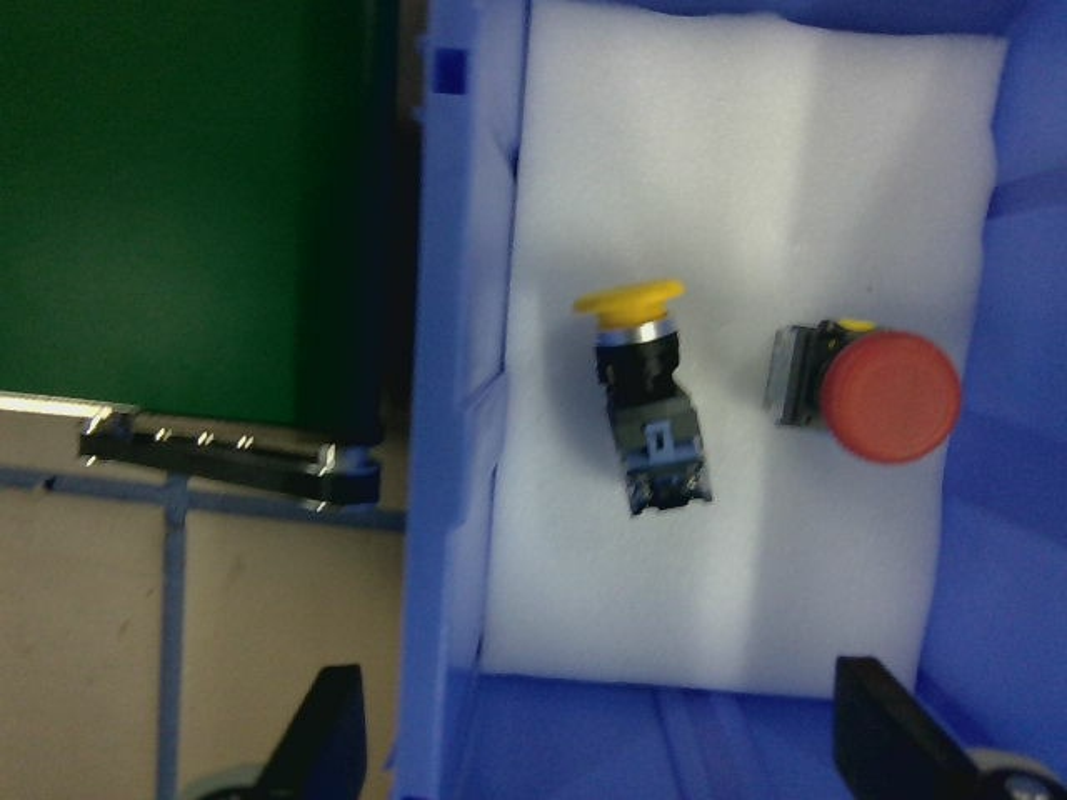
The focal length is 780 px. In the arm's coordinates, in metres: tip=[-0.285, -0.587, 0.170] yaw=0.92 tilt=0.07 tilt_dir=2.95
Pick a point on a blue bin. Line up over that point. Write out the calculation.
Blue bin: pixel (479, 734)
Going straight down, the gripper lands at: (579, 528)
Gap right in the image ≈ -0.039 m
Gap up in the image ≈ -0.068 m
Image right, in the arm's axes = (cos(yaw), sin(yaw)) = (cos(0.92), sin(0.92)) = (0.606, 0.796)
Image up, in the arm's axes = (-sin(yaw), cos(yaw)) = (-0.796, 0.606)
Move = gap right × image right + gap up × image up = -0.039 × (0.606, 0.796) + (-0.068) × (-0.796, 0.606) = (0.030, -0.072) m
Goal = tip + move = (-0.285, -0.587) + (0.030, -0.072) = (-0.255, -0.659) m
Distance to move = √(0.030² + (-0.072)²) = 0.078 m
Lined up to begin with (within 0.02 m)? 0.078 ≥ 0.02, so no
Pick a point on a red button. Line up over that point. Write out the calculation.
Red button: pixel (891, 390)
Going straight down, the gripper lands at: (579, 528)
Gap right in the image ≈ 0.085 m
Gap up in the image ≈ 0.055 m
Image right, in the arm's axes = (cos(yaw), sin(yaw)) = (cos(0.92), sin(0.92)) = (0.606, 0.796)
Image up, in the arm's axes = (-sin(yaw), cos(yaw)) = (-0.796, 0.606)
Move = gap right × image right + gap up × image up = 0.085 × (0.606, 0.796) + 0.055 × (-0.796, 0.606) = (0.008, 0.101) m
Goal = tip + move = (-0.285, -0.587) + (0.008, 0.101) = (-0.277, -0.486) m
Distance to move = √(0.008² + 0.101²) = 0.101 m
Lined up to begin with (within 0.02 m)? 0.101 ≥ 0.02, so no
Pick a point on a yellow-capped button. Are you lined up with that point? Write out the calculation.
Yellow-capped button: pixel (636, 304)
Going straight down, the gripper lands at: (579, 528)
Gap right in the image ≈ 0.019 m
Gap up in the image ≈ 0.084 m
Image right, in the arm's axes = (cos(yaw), sin(yaw)) = (cos(0.92), sin(0.92)) = (0.606, 0.796)
Image up, in the arm's axes = (-sin(yaw), cos(yaw)) = (-0.796, 0.606)
Move = gap right × image right + gap up × image up = 0.019 × (0.606, 0.796) + 0.084 × (-0.796, 0.606) = (-0.055, 0.066) m
Goal = tip + move = (-0.285, -0.587) + (-0.055, 0.066) = (-0.340, -0.521) m
Distance to move = √((-0.055)² + 0.066²) = 0.086 m
Lined up (within 0.02 m)? 0.086 ≥ 0.02, so no
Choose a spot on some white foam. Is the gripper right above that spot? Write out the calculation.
White foam: pixel (794, 170)
Going straight down, the gripper lands at: (579, 528)
Gap right in the image ≈ 0.081 m
Gap up in the image ≈ 0.133 m
Image right, in the arm's axes = (cos(yaw), sin(yaw)) = (cos(0.92), sin(0.92)) = (0.606, 0.796)
Image up, in the arm's axes = (-sin(yaw), cos(yaw)) = (-0.796, 0.606)
Move = gap right × image right + gap up × image up = 0.081 × (0.606, 0.796) + 0.133 × (-0.796, 0.606) = (-0.057, 0.145) m
Goal = tip + move = (-0.285, -0.587) + (-0.057, 0.145) = (-0.342, -0.442) m
Distance to move = √((-0.057)² + 0.145²) = 0.156 m
Lined up (within 0.02 m)? 0.156 ≥ 0.02, so no
